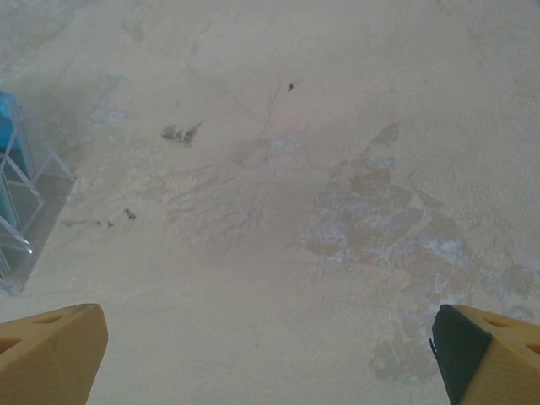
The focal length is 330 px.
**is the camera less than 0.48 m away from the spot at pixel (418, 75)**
Yes.

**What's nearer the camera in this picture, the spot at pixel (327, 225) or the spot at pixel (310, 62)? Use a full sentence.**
Between the spot at pixel (327, 225) and the spot at pixel (310, 62), the lens is nearest to the spot at pixel (327, 225).

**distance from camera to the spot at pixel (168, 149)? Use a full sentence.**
Measured from the camera, the spot at pixel (168, 149) is 0.266 m away.

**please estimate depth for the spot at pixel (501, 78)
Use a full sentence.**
The distance from the camera to the spot at pixel (501, 78) is 0.256 m.

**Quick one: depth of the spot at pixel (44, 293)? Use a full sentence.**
From where the picture was taken, the spot at pixel (44, 293) is about 0.234 m away.

